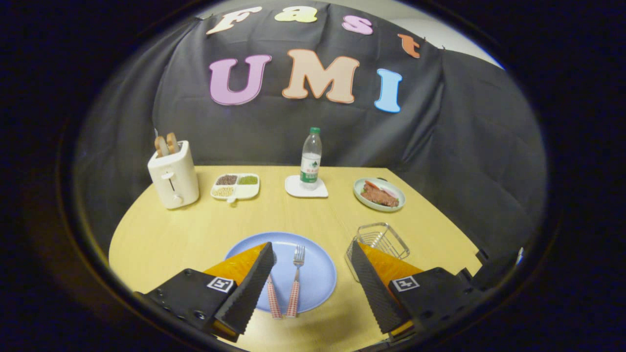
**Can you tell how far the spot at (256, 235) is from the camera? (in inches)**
11.8 inches

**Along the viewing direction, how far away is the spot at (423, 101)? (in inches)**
27.4 inches

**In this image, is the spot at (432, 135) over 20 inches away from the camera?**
Yep

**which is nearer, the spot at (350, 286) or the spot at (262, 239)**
The spot at (350, 286)

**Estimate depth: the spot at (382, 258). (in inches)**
4.1 inches

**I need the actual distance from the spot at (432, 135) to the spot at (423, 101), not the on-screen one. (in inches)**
11.1 inches

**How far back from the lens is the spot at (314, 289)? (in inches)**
8.6 inches

